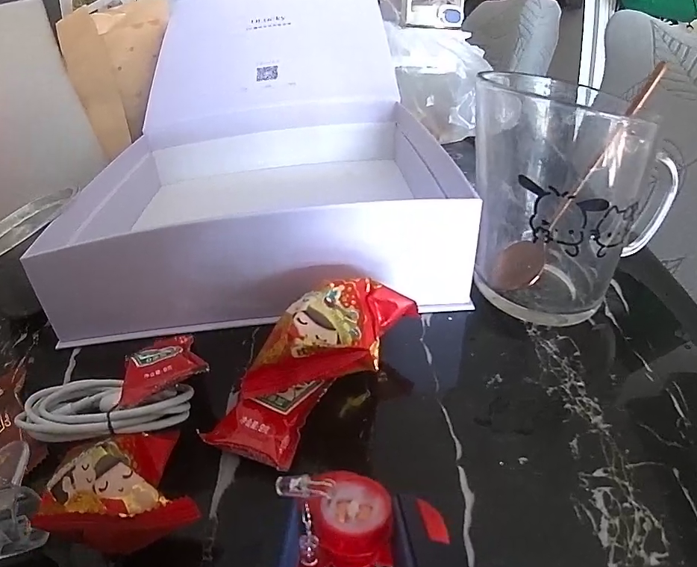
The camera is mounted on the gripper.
Q: Pixel <486, 37> and pixel <274, 157>: distance in cm? No need to be exact.
A: 61cm
Q: How far does the camera sit from pixel <678, 241> in cm? No need to be exact.
A: 38cm
Q: Depth comparison between pixel <486, 37> and pixel <4, 313>: which is farther?
A: pixel <486, 37>
Q: what is distance of pixel <274, 157> to the camera
In cm, please. No need to be exact.
A: 40cm
Q: what is distance of pixel <83, 109> to the camera
In cm, please. No need to be exact.
A: 40cm
Q: Given pixel <530, 112> and pixel <124, 320>, return the one closer to the camera.
A: pixel <530, 112>
